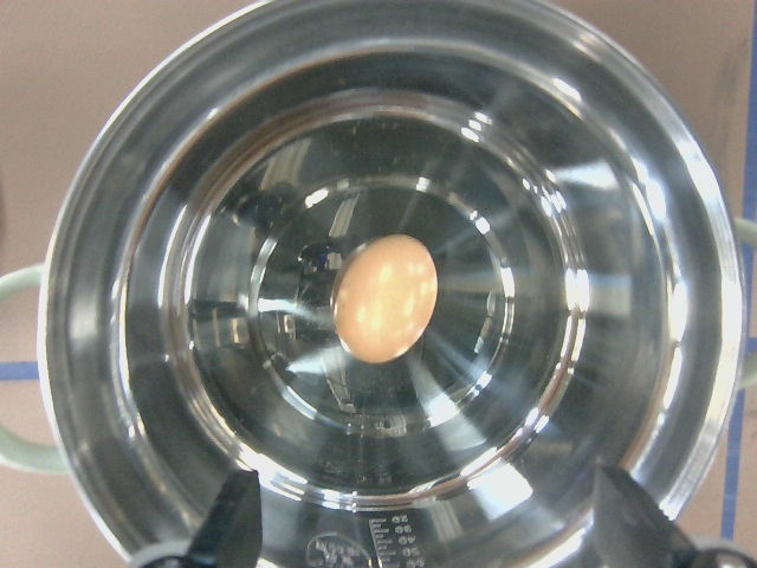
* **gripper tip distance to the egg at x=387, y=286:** 102 mm
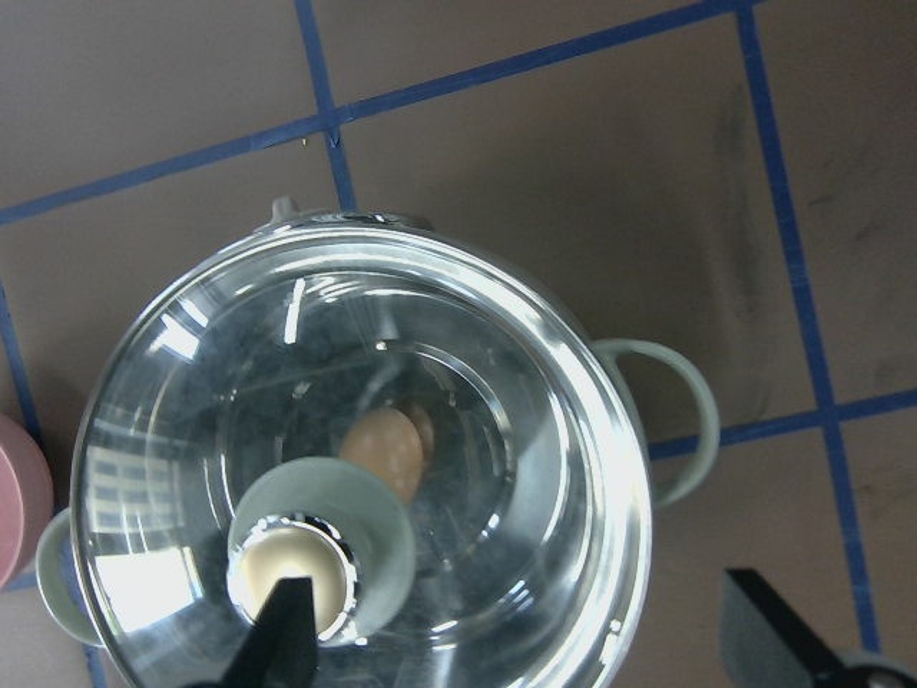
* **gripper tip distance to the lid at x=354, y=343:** 204 mm
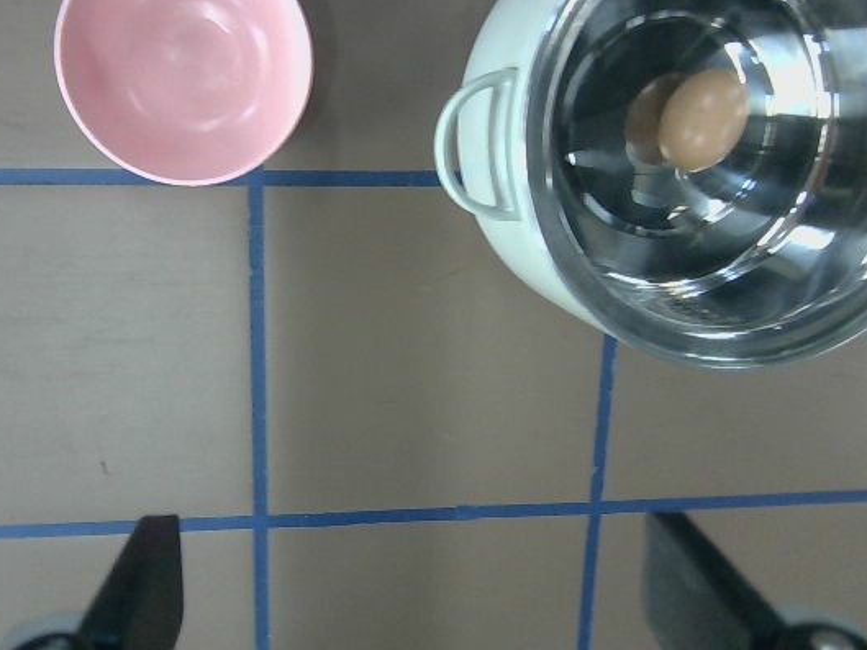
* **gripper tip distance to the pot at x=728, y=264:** 363 mm
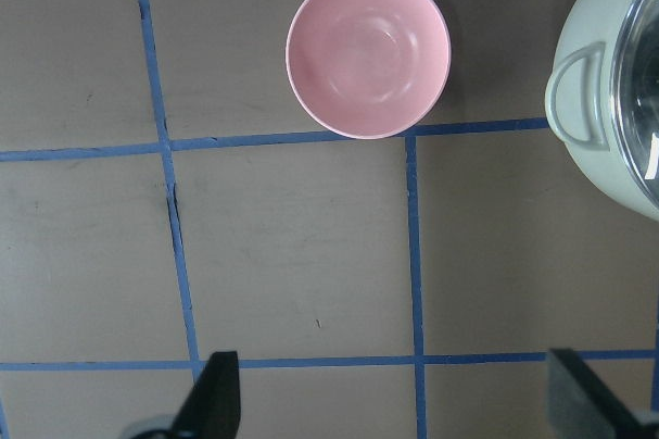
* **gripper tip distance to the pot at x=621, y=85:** 265 mm
